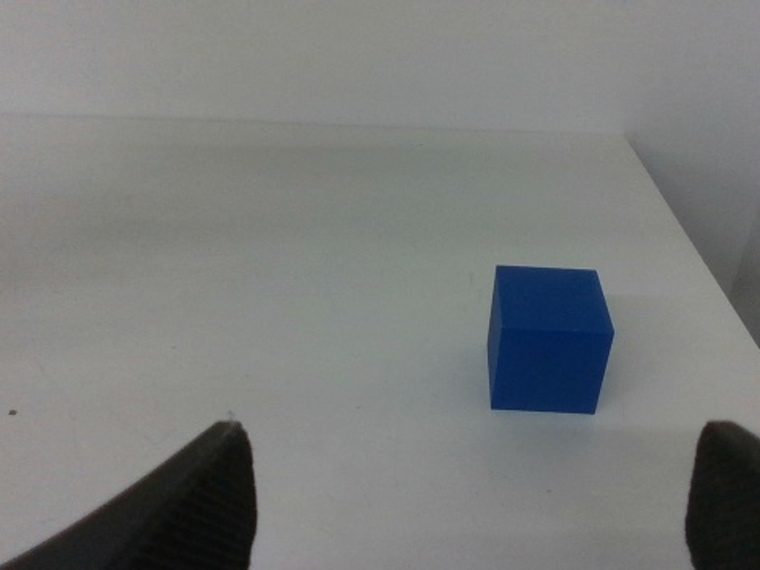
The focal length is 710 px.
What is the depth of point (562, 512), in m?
0.287
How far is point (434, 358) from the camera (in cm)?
36.2
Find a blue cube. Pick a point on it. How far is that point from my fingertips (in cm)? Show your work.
Where the fingertips would meet: pixel (469, 481), depth ≈ 11.9 cm
Blue cube: pixel (550, 330), depth ≈ 30.4 cm
Ahead = object depth - fingertip depth = 30.4 - 11.9 = 18.5 cm
Right of the fingertips ≈ 4.6 cm
Down from the fingertips ≈ -1.4 cm
Total distance = √(ahead² + right² + down²) = √(18.5² + 4.6² + (-1.4)²) = 19.1 cm
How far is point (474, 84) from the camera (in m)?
0.598
